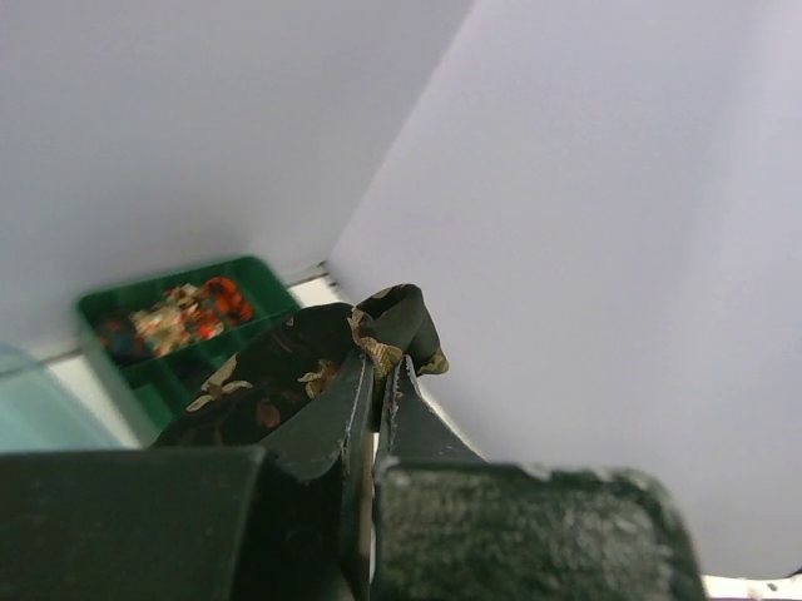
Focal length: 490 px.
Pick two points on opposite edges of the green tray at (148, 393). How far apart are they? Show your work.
Actual span ≈ 28.7 cm
Opposite edges: (102, 382), (240, 256)
Apparent span = √((240 − 102)² + (382 − 256)²) = 187 px
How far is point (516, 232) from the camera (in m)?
0.802
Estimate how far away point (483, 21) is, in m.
0.746
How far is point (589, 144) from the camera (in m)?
0.705
